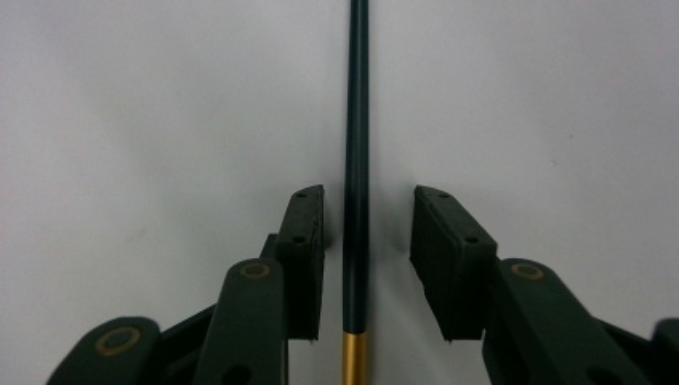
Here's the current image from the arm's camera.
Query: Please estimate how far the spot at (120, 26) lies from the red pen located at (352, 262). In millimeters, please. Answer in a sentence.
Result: I can't find the red pen in this picture.
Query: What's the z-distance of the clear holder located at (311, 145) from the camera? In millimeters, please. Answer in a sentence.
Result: I can't answer that: there isn't a clear holder in the photo.
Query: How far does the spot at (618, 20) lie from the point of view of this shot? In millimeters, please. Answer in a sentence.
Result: In camera coordinates, the spot at (618, 20) has a depth of 105mm.
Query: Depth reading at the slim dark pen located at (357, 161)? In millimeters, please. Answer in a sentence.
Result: In this image, the depth of the slim dark pen located at (357, 161) is roughly 107mm.
